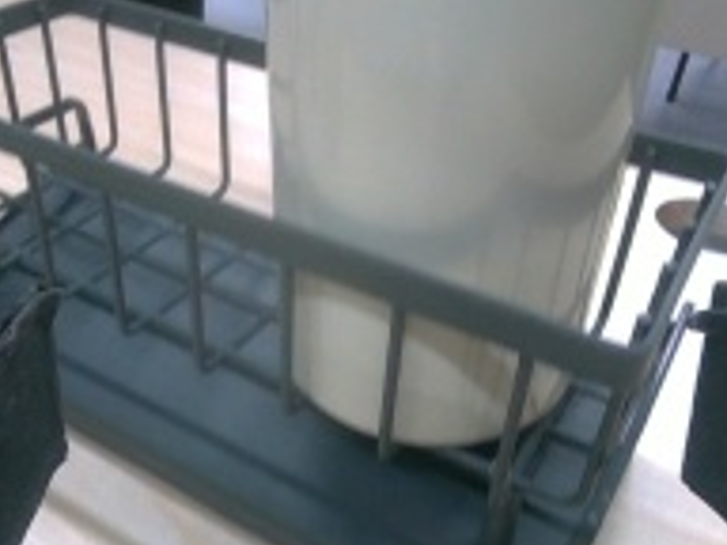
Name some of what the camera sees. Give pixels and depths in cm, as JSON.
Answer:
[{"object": "tumbler", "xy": [463, 96], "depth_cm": 14.4}]

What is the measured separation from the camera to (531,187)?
157mm

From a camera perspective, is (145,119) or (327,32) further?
(145,119)

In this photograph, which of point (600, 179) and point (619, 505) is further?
point (619, 505)

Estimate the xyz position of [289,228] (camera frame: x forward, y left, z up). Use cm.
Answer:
(16.8, 1.5, 0.9)

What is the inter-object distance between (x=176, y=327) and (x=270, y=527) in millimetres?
70

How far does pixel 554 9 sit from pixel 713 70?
254.0cm

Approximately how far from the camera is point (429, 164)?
153mm

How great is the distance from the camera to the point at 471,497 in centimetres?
21.7

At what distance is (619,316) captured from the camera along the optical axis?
0.33 m

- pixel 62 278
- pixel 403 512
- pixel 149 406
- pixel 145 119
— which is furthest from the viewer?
pixel 145 119

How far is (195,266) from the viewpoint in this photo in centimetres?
19.8

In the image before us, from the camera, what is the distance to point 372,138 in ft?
0.50

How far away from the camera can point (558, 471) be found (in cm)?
22.1

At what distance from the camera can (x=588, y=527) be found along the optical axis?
0.17 meters

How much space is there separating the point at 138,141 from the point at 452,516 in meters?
0.28

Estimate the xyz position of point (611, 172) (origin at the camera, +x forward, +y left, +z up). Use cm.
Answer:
(17.1, -5.0, 2.0)

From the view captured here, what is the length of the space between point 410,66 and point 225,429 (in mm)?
132
